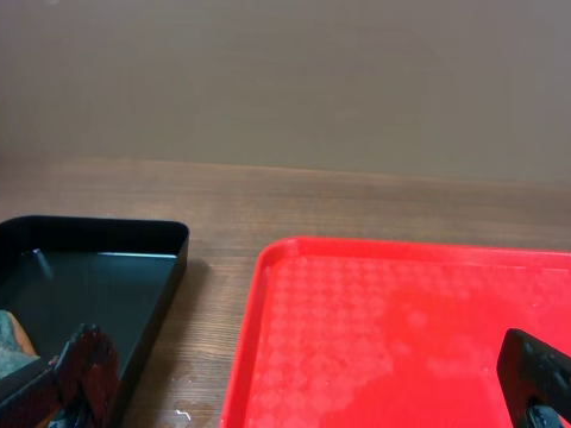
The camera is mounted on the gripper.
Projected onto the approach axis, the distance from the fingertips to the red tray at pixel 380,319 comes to 7.6 inches.
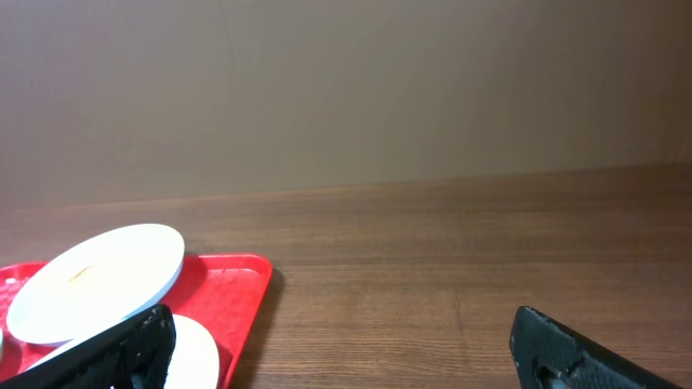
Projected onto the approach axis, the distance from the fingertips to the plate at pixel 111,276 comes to 10.9 inches.
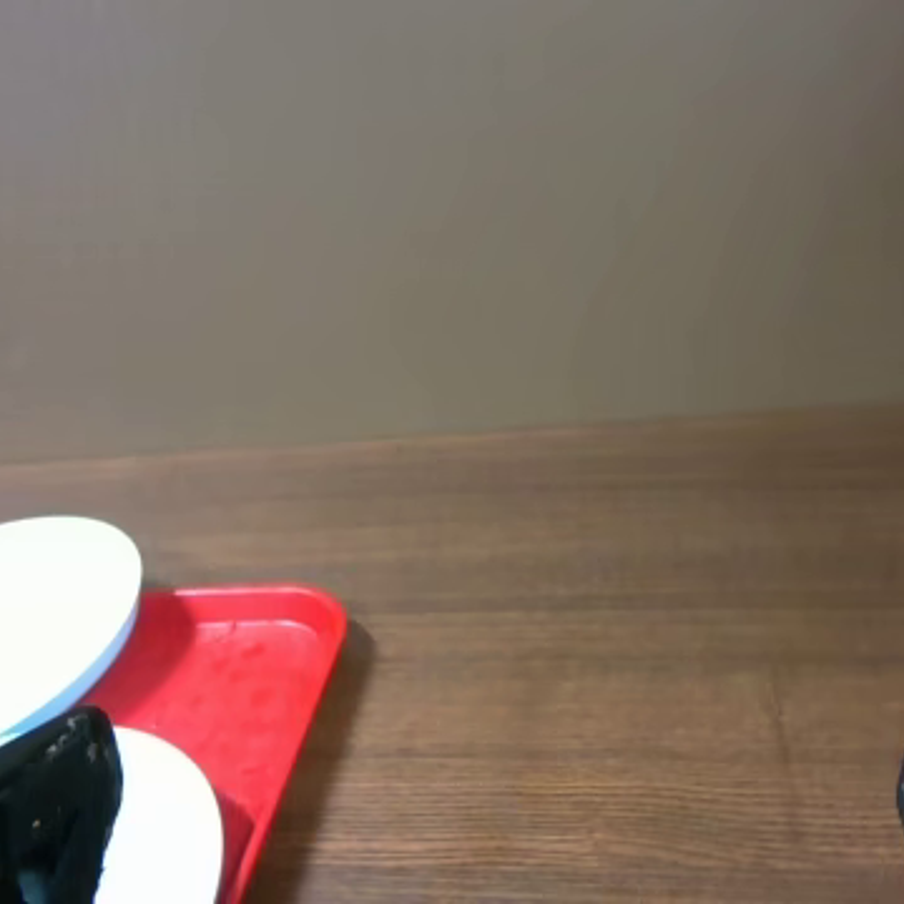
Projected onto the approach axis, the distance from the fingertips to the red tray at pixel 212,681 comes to 9.3 inches.
